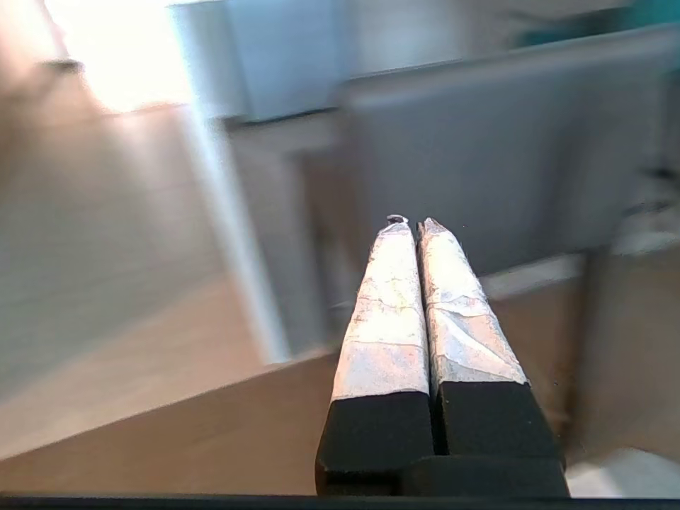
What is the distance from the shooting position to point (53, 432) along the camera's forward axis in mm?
1119

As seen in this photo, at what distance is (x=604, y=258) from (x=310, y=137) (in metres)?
1.908

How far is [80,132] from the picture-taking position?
2793mm

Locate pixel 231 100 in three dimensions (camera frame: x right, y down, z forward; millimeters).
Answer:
(-578, -828, 2520)

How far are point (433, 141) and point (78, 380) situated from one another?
3.943 feet

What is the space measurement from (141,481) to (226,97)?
198.9 centimetres

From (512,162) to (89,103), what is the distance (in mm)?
3443

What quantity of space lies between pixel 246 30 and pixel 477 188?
218.4 centimetres

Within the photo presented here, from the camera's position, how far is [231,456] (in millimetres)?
1012

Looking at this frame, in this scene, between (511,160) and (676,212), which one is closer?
(511,160)

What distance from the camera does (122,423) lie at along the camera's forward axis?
43.85 inches

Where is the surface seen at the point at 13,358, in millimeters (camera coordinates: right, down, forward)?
(-913, 290, 1341)

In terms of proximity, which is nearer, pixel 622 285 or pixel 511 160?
pixel 511 160

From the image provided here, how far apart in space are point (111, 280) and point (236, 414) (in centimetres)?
76.7

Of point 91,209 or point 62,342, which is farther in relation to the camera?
point 91,209

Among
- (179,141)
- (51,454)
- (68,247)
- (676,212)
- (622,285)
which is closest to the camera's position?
(51,454)

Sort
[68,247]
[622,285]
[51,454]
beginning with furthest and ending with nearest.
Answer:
[68,247] > [622,285] > [51,454]

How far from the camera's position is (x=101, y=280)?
5.246ft

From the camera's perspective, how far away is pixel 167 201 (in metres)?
1.993

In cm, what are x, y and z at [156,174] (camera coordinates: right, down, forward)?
(-85.8, -37.7, 222.5)

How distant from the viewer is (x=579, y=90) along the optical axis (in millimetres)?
450

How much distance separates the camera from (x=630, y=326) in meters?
1.146

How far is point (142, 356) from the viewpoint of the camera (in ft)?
4.225
